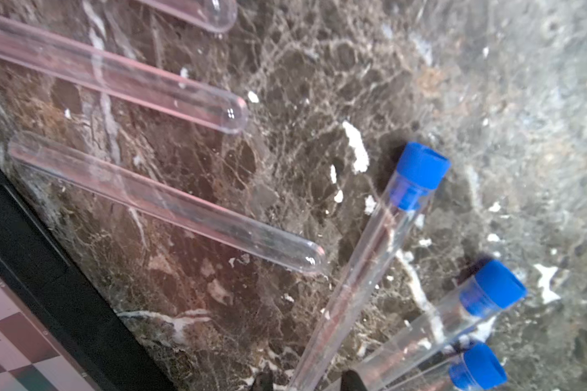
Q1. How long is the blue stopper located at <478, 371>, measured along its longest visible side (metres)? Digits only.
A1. 0.024

